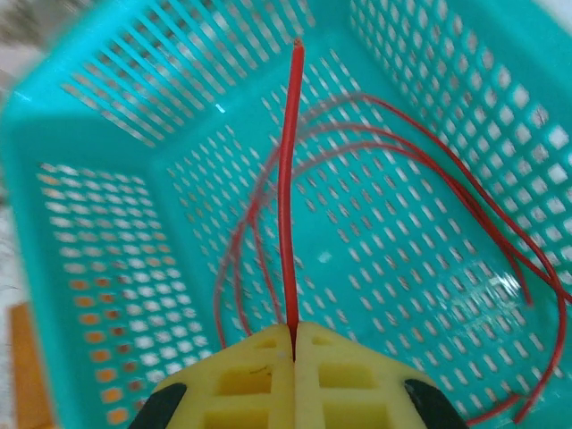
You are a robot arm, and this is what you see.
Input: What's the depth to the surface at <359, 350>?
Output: roughly 7.5 cm
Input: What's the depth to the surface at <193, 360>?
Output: roughly 22.6 cm
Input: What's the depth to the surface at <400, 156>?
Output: roughly 23.0 cm
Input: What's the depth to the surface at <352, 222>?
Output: roughly 23.4 cm
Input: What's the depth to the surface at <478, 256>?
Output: roughly 20.6 cm
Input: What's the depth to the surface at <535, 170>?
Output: roughly 14.6 cm
